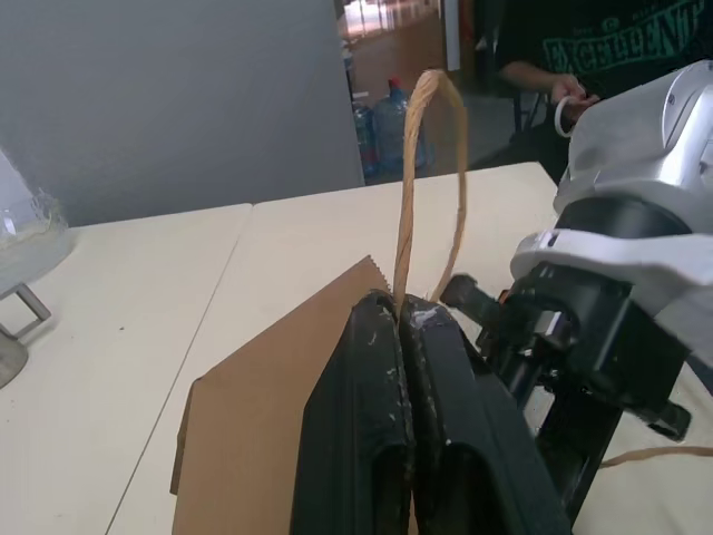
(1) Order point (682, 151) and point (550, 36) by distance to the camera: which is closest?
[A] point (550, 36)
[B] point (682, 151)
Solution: B
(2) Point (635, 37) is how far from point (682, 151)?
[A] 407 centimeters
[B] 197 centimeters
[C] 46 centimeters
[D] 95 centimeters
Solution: D
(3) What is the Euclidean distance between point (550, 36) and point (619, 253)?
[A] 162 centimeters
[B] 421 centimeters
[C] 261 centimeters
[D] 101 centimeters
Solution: D
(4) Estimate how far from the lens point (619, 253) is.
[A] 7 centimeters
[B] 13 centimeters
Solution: B
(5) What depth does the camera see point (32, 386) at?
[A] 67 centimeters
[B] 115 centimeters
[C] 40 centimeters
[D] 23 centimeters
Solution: C
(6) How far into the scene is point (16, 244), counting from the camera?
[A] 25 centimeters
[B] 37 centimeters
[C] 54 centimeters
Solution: C
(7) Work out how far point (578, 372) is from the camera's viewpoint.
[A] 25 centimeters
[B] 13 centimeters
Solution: B
